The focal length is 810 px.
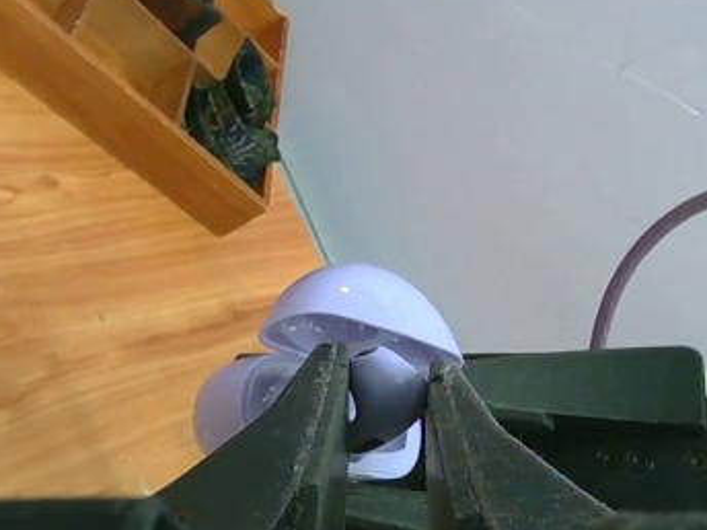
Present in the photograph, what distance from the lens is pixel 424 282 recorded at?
782mm

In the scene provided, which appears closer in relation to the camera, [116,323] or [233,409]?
[233,409]

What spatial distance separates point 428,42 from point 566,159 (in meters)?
0.17

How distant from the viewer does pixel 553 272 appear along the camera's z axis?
72.1 cm

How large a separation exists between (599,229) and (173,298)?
375mm

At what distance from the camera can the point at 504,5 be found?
711mm

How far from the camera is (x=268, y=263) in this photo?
64.8 cm

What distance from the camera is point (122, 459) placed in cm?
44.6

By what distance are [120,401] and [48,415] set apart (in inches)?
1.99

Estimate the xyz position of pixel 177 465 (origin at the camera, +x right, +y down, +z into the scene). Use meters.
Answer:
(-0.103, 0.118, 0.477)

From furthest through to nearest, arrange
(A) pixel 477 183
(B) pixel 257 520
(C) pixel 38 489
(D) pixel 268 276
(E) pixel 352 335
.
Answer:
(A) pixel 477 183
(D) pixel 268 276
(C) pixel 38 489
(E) pixel 352 335
(B) pixel 257 520

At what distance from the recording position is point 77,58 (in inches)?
19.35

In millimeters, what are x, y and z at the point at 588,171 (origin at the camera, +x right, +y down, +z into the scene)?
(206, -82, 696)

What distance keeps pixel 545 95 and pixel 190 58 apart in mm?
311

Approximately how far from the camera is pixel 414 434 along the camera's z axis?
16.9cm

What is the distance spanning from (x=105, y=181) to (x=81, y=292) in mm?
93

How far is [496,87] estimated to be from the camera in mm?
725

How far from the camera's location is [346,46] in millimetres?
789

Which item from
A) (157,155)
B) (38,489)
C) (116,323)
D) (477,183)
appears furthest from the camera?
(477,183)

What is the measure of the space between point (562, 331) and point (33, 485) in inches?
18.92

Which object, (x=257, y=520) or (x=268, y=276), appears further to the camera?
(x=268, y=276)

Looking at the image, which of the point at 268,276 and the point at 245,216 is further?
the point at 268,276

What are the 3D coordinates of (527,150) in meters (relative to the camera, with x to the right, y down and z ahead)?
(0.156, -0.103, 0.719)
